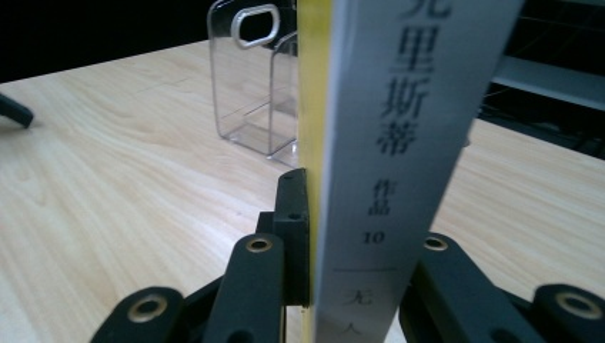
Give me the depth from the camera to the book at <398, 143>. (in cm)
Maybe 4.4 cm.
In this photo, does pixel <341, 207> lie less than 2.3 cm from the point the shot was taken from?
nope
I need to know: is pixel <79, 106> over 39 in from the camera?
nope
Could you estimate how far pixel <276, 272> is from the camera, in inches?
Somewhere near 2.5 in.
